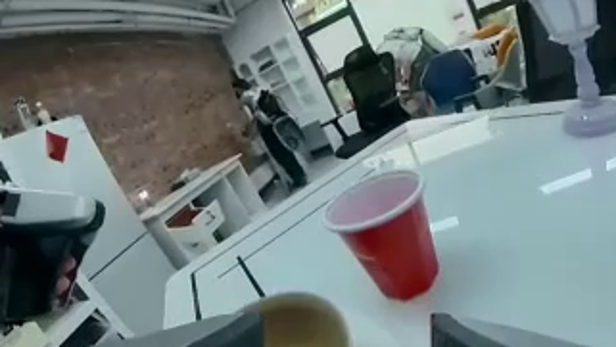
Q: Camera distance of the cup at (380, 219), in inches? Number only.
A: 6.2
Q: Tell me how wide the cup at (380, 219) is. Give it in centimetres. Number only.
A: 5.3
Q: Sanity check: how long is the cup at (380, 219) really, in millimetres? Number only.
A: 88
